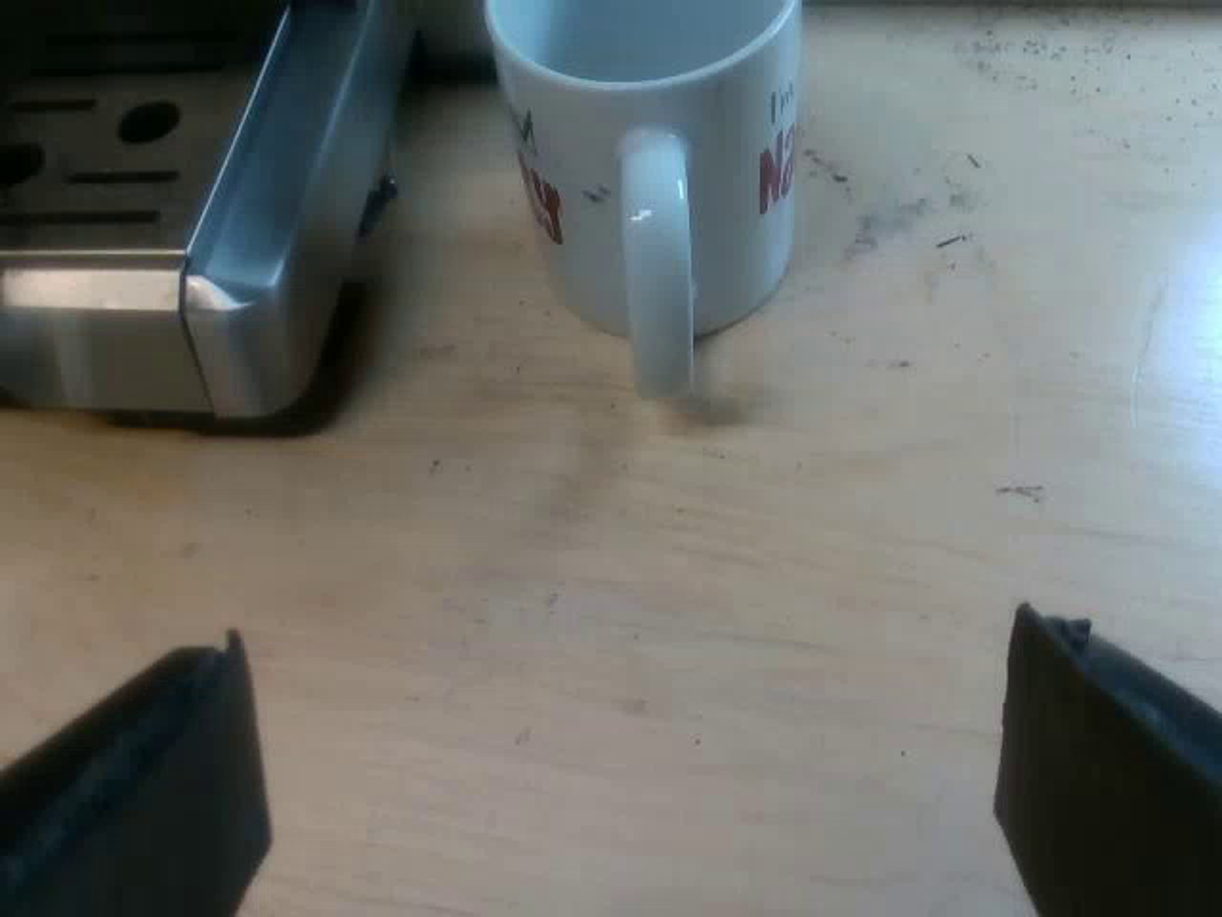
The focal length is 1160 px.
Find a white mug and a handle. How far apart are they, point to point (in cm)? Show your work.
White mug: pixel (655, 106), depth: about 28.4 cm
Handle: pixel (659, 285), depth: about 28.7 cm
Difference across the image: about 4.3 cm
Depth difference = 28.7 - 28.4 = 0.3 cm
Total distance = sqrt(difference across the image^2 + depth difference^2) = sqrt(4.3^2 + 0.3^2) = 4.3 cm
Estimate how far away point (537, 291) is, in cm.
37.9
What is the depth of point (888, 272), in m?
0.37
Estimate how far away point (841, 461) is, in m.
0.33
